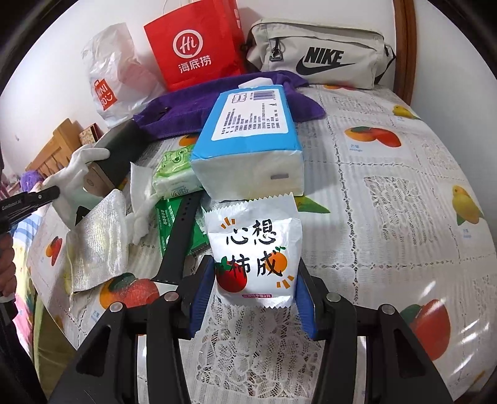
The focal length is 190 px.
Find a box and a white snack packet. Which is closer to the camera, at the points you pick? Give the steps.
Box: pixel (119, 152), depth ≈ 23.4 cm
White snack packet: pixel (254, 249), depth ≈ 10.3 cm
Comparison: 10.3 < 23.4
Answer: white snack packet
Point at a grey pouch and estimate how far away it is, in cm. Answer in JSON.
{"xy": [320, 53], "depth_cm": 29.7}
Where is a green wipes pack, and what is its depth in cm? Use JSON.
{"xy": [174, 174], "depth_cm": 17.5}
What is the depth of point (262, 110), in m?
0.168
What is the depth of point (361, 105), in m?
0.279
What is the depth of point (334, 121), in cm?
24.4
